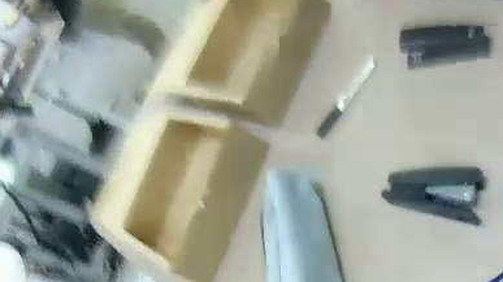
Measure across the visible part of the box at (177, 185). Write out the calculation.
Real span ~ 24.5 cm
Endpoints: (147, 258), (208, 116)
Span in pixels = sqrt((208 - 147)**2 + (258 - 116)**2) = 155 px
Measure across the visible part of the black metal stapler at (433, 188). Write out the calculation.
Real span ~ 5.2 cm
Endpoints: (431, 213), (436, 168)
Span in pixels = sqrt((436 - 431)**2 + (213 - 168)**2) = 45 px
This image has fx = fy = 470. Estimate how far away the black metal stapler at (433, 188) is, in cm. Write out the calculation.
Distance from the camera = focal length * real span / span in pixels = 470 * 5.2 / 45 = 54.3 cm
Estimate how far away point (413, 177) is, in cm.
52.7
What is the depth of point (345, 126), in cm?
65.7
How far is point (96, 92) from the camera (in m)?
3.315
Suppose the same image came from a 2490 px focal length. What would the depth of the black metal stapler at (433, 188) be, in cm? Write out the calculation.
Distance from the camera = focal length * real span / span in pixels = 2490 * 5.2 / 45 = 287.7 cm
